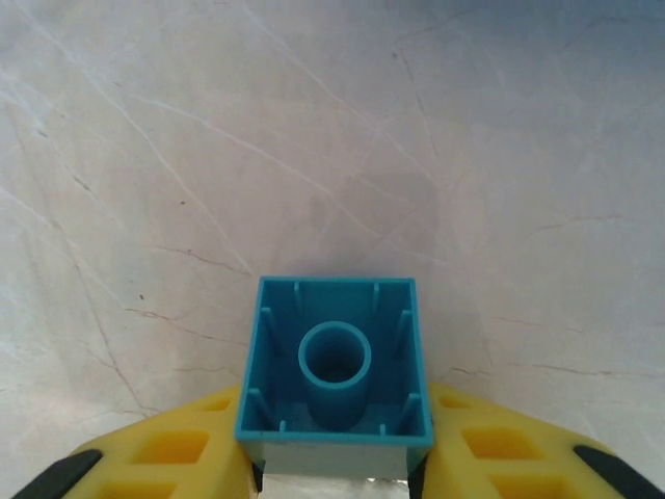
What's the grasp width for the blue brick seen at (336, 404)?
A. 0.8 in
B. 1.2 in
B
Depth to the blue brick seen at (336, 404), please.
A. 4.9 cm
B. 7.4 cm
B
